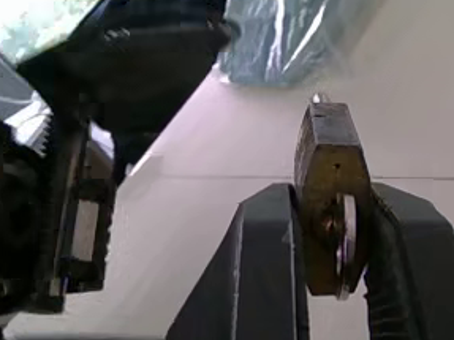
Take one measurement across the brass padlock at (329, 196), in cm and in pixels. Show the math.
Real size ~ 1.1 cm
Edges: (297, 201), (372, 191)
Apparent size = sqrt((372 - 297)**2 + (201 - 191)**2) = 76 px
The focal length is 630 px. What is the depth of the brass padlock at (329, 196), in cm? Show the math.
Depth = focal length * real size / apparent size = 630 * 1.1 / 76 = 9.1 cm
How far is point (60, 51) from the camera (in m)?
0.16
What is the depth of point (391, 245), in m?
0.08
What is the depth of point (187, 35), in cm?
16.3
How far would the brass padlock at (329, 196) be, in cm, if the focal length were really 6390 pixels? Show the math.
Depth = focal length * real size / apparent size = 6390 * 1.1 / 76 = 92.5 cm
